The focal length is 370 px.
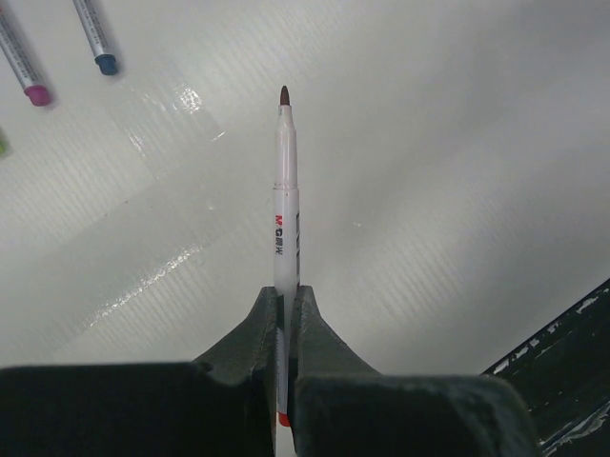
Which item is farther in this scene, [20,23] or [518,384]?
[518,384]

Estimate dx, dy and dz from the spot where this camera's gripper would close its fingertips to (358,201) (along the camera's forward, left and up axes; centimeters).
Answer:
(7.4, -3.7, 4.3)

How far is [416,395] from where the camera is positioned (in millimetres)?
34

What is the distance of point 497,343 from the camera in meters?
0.23

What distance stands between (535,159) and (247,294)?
19.7cm

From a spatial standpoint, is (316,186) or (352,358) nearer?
(352,358)

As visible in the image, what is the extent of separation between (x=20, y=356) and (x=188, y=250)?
0.369 feet

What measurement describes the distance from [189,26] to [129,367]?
0.23 meters

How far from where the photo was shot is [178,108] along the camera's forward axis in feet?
0.69

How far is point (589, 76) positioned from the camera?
0.760 feet

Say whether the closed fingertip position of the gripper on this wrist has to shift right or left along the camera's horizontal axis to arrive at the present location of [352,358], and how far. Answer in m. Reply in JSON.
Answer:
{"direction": "right", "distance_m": 0.018}

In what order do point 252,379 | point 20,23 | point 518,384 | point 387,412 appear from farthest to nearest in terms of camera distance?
point 518,384, point 20,23, point 252,379, point 387,412

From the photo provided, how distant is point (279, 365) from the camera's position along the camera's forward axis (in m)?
0.11

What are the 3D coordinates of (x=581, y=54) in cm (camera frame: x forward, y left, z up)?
(23.1, -17.1, 11.1)

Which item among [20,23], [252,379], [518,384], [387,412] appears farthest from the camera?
[518,384]

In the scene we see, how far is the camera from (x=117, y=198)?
0.690 feet

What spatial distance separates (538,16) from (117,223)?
0.28 metres

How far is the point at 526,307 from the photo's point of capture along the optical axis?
23.4 cm

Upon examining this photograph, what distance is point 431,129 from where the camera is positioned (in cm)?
22.4

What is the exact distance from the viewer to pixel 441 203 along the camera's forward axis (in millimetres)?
226

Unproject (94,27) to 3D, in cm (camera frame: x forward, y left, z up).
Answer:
(20.1, 11.8, 11.2)

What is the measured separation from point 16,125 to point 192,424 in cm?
24.0

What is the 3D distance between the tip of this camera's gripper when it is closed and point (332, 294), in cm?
7.9

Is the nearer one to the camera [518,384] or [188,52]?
[188,52]

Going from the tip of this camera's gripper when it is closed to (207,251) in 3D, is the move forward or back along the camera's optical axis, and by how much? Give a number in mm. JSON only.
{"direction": "forward", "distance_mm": 68}

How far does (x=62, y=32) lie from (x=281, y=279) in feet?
0.63

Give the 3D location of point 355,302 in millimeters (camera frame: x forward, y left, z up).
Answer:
(224, -28, -43)
